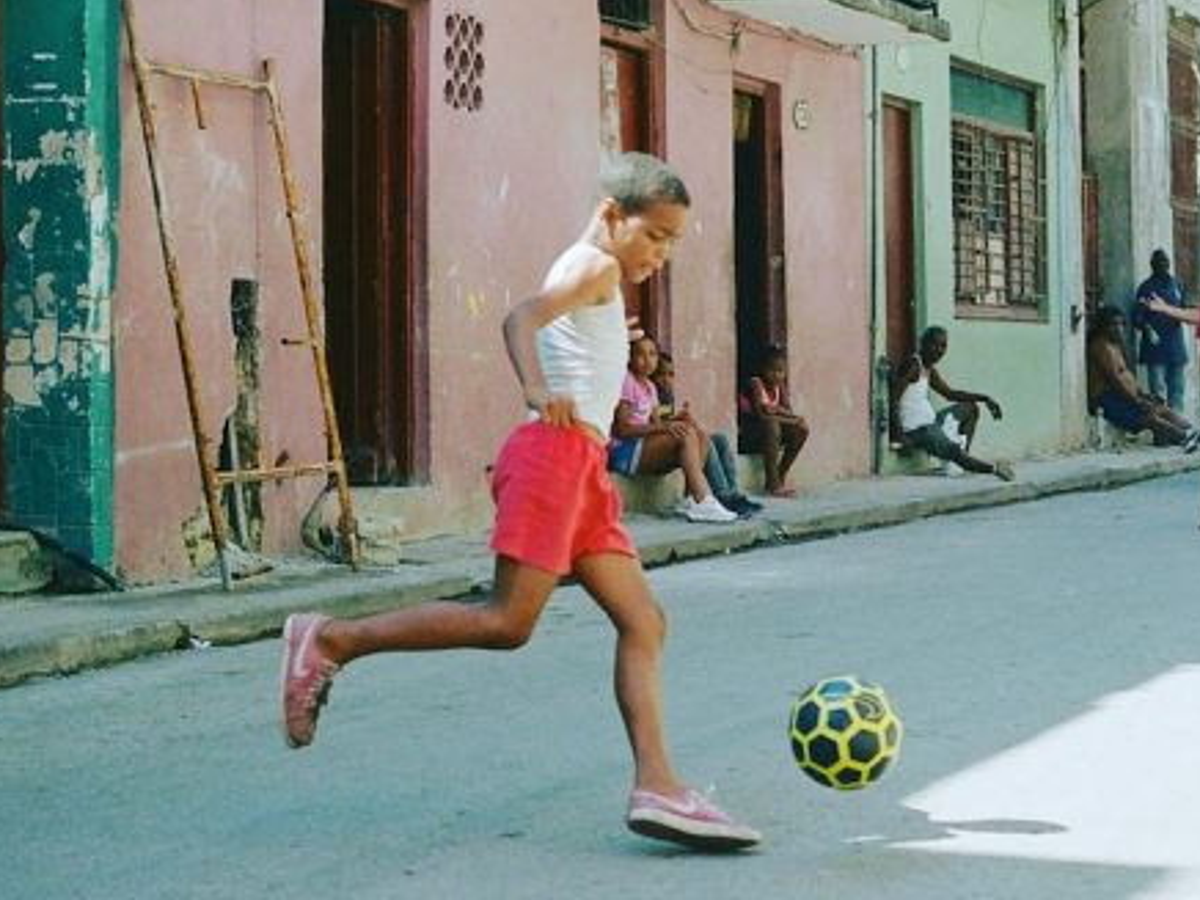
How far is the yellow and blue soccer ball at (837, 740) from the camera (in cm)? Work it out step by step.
Opposite edges: (786, 733), (903, 733)
Physical span ≈ 26.1 cm
Span in the image = 903 - 786 = 117 px
Focal length ≈ 2780 px
Depth = focal length × physical span / span in the image = 2780 × 26.1 / 117 = 620.2 cm
